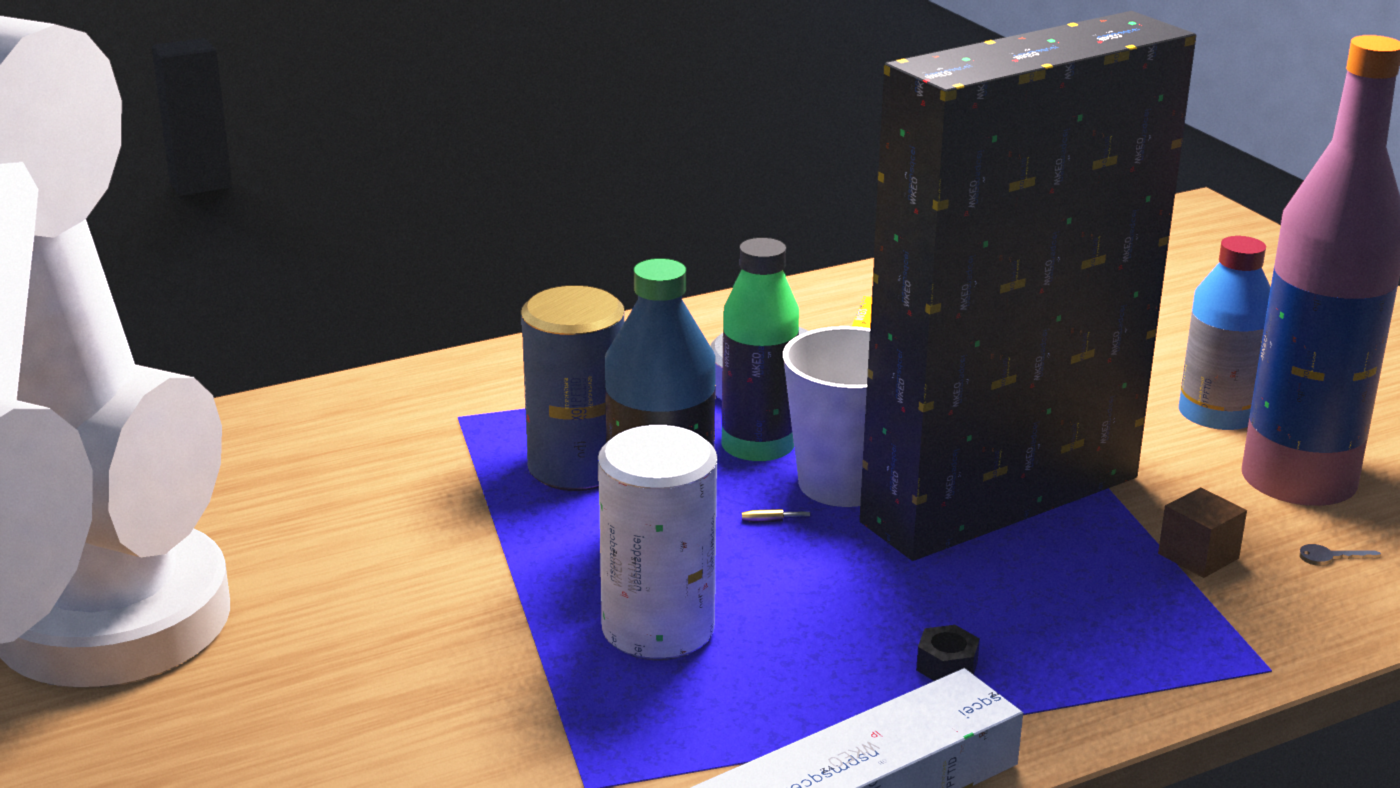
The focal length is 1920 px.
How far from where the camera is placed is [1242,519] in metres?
1.183

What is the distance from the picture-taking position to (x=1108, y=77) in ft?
3.654

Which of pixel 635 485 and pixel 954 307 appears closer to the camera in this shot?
pixel 635 485

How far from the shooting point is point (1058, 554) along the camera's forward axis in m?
1.202

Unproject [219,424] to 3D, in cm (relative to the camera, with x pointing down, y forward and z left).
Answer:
(1.7, 109.6, 27.4)

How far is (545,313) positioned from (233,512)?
0.241 m

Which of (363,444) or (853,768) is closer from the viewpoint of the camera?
(853,768)

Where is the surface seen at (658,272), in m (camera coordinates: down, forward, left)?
(-0.071, 1.116, 0.024)

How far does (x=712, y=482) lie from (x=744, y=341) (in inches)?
8.50

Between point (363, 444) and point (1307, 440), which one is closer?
point (1307, 440)

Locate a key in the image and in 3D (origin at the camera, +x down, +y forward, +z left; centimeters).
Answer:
[1327,555], at (10.1, 120.0, -39.2)

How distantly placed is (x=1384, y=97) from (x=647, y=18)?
4.096 metres

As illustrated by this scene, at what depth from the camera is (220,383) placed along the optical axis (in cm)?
328.3

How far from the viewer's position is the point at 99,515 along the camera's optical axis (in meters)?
1.021

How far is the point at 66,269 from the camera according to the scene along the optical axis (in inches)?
38.28

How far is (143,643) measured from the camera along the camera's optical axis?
106.9cm

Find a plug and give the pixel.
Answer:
(771, 515)

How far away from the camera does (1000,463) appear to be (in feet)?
3.940

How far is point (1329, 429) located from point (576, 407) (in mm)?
483
